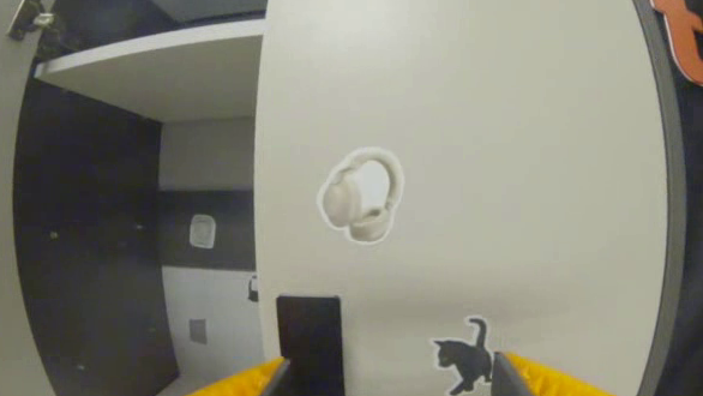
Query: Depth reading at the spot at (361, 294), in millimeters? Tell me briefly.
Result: 195 mm, roughly.
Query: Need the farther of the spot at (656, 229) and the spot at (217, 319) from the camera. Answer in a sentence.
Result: I think the spot at (217, 319).
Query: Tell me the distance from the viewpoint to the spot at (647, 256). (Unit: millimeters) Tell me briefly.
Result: 195 mm.
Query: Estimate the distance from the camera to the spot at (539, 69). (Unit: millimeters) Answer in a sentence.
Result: It's roughly 198 mm from the lens.
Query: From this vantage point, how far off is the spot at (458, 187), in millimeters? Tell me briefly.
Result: Roughly 198 mm.
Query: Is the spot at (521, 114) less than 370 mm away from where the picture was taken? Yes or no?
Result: Yes
